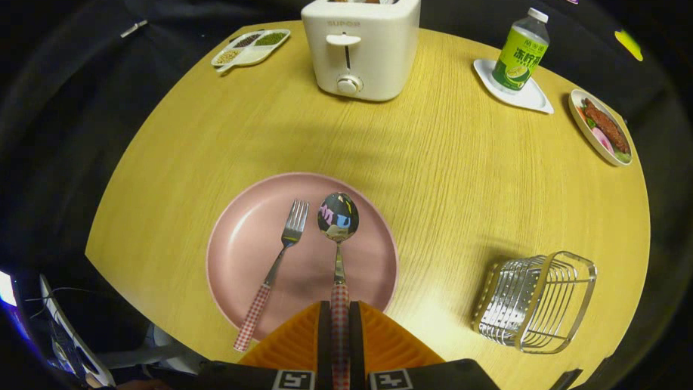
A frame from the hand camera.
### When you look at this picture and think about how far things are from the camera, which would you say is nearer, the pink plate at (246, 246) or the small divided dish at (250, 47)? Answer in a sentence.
Checking the pink plate at (246, 246) against the small divided dish at (250, 47), the one with less depth is the pink plate.

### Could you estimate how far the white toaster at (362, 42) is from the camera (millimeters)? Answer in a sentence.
The white toaster at (362, 42) has a depth from the camera of 230mm.

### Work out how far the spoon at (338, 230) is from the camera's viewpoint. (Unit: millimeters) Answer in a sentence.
The picture puts the spoon at (338, 230) at a depth of 236mm.

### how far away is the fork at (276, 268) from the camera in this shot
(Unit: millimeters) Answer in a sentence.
In camera coordinates, the fork at (276, 268) has a depth of 238mm.

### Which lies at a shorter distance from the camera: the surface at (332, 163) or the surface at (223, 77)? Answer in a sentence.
Of the surface at (332, 163) and the surface at (223, 77), nearest the camera position is the surface at (332, 163).

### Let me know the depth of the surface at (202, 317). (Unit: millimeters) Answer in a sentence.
The distance from the camera to the surface at (202, 317) is 235mm.

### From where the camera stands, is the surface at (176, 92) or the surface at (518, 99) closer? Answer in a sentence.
In the depth comparison of the surface at (176, 92) and the surface at (518, 99), the closer one is the surface at (518, 99).

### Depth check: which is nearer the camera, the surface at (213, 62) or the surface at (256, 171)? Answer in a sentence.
For the surface at (213, 62) versus the surface at (256, 171), closer to the camera is the surface at (256, 171).

